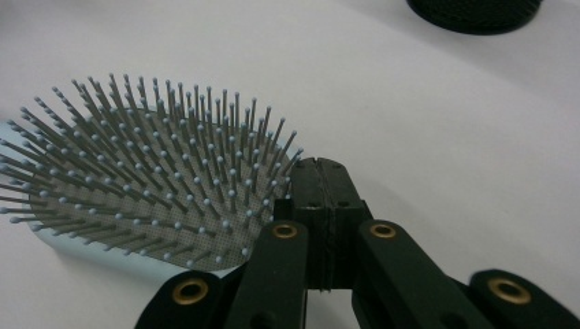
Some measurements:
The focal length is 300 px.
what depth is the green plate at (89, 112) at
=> Not in view
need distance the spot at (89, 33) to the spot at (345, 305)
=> About 22.8 centimetres
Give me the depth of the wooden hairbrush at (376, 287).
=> Can't see any wooden hairbrush
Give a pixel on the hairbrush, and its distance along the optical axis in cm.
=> (144, 191), 9.5 centimetres
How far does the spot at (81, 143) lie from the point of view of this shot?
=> About 9.9 centimetres
